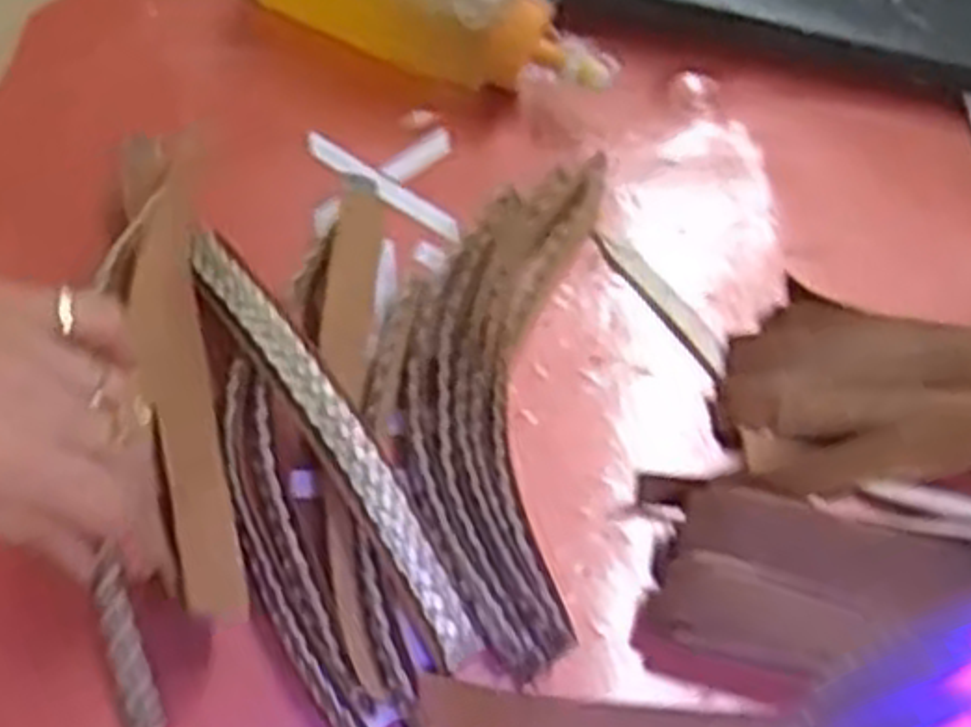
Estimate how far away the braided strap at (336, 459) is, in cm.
43.5
